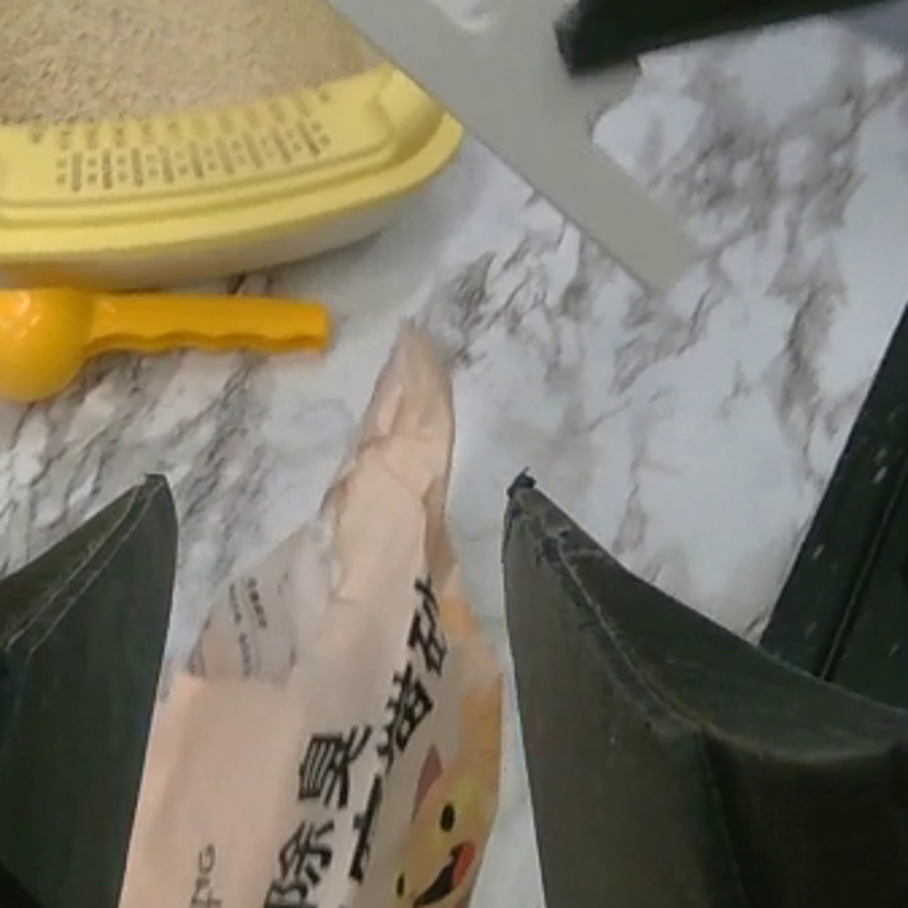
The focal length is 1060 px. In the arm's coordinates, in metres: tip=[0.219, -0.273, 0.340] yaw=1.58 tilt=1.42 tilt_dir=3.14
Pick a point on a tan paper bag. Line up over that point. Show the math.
Tan paper bag: pixel (324, 758)
Spot straight below the gripper: (301, 753)
Gap right in the picture ≈ 0.007 m
Gap up in the picture ≈ -0.002 m
Picture right, in the arm's axes = (cos(yaw), sin(yaw)) = (cos(1.58), sin(1.58)) = (-0.009, 1.000)
Picture up, in the arm's axes = (-sin(yaw), cos(yaw)) = (-1.000, -0.009)
Move = gap right × picture right + gap up × picture up = 0.007 × (-0.009, 1.000) + (-0.002) × (-1.000, -0.009) = (0.002, 0.007) m
New position = tip + move = (0.219, -0.273) + (0.002, 0.007) = (0.221, -0.266) m
Distance to move = √(0.002² + 0.007²) = 0.007 m
Lined up before the move (within 0.02 m)? 0.007 < 0.02, so yes
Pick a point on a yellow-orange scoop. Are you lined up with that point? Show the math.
Yellow-orange scoop: pixel (17, 343)
Spot straight below the gripper: (301, 753)
Gap right in the picture ≈ -0.128 m
Gap up in the picture ≈ 0.191 m
Picture right, in the arm's axes = (cos(yaw), sin(yaw)) = (cos(1.58), sin(1.58)) = (-0.009, 1.000)
Picture up, in the arm's axes = (-sin(yaw), cos(yaw)) = (-1.000, -0.009)
Move = gap right × picture right + gap up × picture up = -0.128 × (-0.009, 1.000) + 0.191 × (-1.000, -0.009) = (-0.190, -0.130) m
New position = tip + move = (0.219, -0.273) + (-0.190, -0.130) = (0.029, -0.403) m
Distance to move = √((-0.190)² + (-0.130)²) = 0.230 m
Lined up (within 0.02 m)? 0.230 ≥ 0.02, so no
